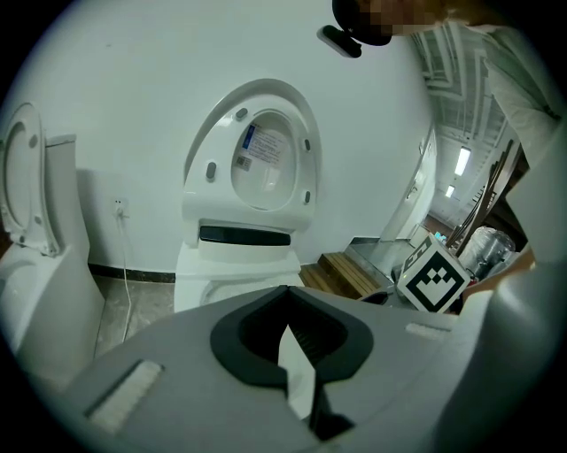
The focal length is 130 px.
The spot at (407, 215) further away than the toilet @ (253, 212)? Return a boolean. true
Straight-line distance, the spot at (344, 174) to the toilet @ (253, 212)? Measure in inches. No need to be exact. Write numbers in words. twenty-seven inches
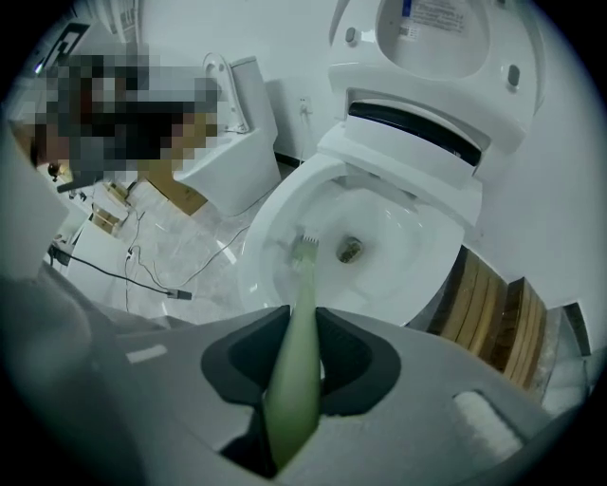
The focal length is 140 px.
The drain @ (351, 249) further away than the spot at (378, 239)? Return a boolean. true
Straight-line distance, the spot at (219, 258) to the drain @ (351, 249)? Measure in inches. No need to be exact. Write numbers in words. twenty-eight inches
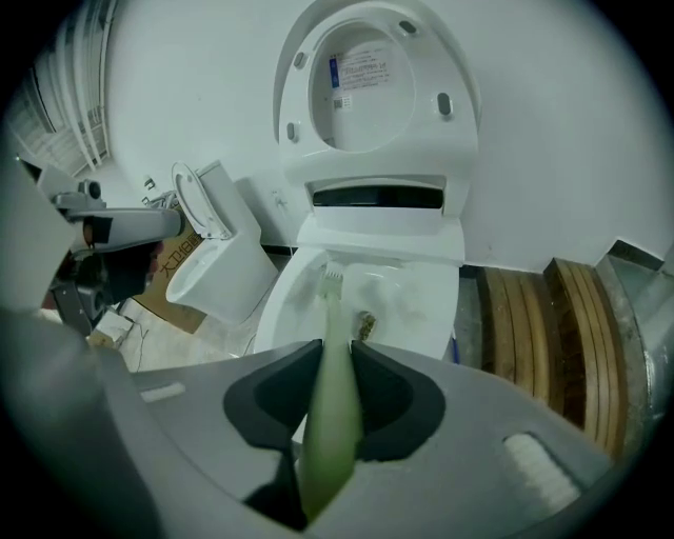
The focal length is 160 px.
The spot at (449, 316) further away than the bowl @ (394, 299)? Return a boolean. false
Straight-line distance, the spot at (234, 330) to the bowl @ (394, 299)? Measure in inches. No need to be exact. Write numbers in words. thirty-five inches
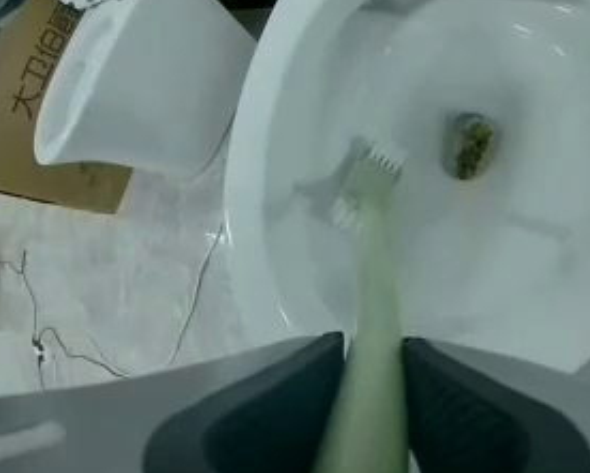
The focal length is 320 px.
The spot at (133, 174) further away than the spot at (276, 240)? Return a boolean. true
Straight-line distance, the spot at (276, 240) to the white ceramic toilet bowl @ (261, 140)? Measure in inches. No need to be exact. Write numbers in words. three inches
